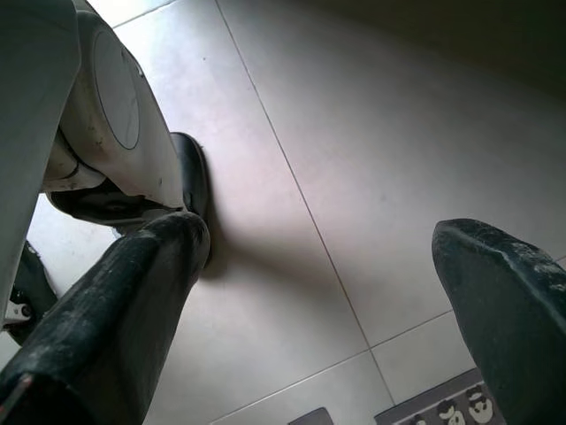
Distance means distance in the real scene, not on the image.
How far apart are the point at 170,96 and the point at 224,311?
33.7cm

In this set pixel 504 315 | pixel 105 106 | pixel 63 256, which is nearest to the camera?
pixel 504 315

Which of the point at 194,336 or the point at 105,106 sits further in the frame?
the point at 194,336

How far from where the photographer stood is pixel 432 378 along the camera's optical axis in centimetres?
60.5

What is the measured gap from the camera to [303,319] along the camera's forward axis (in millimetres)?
579

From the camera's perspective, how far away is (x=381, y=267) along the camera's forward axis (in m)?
0.58

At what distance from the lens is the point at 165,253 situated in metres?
0.07

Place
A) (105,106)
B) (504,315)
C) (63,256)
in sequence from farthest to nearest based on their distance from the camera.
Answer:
(63,256), (105,106), (504,315)

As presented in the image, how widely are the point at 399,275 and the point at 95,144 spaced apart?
518mm

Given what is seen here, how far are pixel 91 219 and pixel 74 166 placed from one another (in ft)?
0.31

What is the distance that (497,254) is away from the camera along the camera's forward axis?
72 millimetres

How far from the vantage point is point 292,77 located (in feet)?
1.77

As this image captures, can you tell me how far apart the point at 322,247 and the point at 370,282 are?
10.0 centimetres

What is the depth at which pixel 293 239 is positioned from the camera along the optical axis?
0.56m

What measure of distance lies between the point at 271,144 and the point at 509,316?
49.4 cm

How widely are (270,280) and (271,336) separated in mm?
93

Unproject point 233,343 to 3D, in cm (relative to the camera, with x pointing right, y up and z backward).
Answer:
(-8.0, -21.8, -57.3)

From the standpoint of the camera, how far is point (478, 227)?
0.280 feet

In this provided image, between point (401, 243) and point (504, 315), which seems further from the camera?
point (401, 243)

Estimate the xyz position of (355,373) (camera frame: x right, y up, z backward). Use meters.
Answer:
(0.121, -0.274, -0.590)

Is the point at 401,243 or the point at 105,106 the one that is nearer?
the point at 105,106

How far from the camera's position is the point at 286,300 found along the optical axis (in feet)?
1.88

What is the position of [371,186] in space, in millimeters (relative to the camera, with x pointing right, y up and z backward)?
(141, 34, -567)
